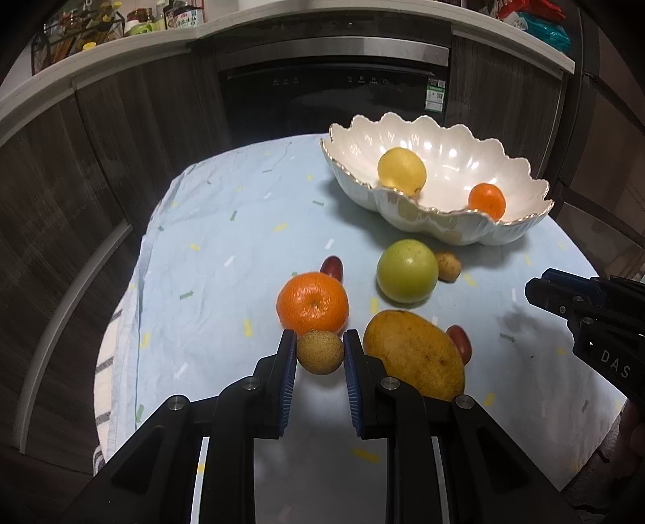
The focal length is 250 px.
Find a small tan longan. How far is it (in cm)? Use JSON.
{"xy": [321, 354], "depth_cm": 10.4}
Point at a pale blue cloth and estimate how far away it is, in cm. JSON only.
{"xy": [226, 250], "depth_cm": 22.8}
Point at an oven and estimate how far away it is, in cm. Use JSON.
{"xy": [331, 96], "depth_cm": 48.5}
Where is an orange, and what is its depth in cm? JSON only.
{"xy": [312, 303], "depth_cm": 14.7}
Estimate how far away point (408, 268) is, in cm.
16.0
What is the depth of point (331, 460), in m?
0.113
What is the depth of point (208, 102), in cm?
52.4
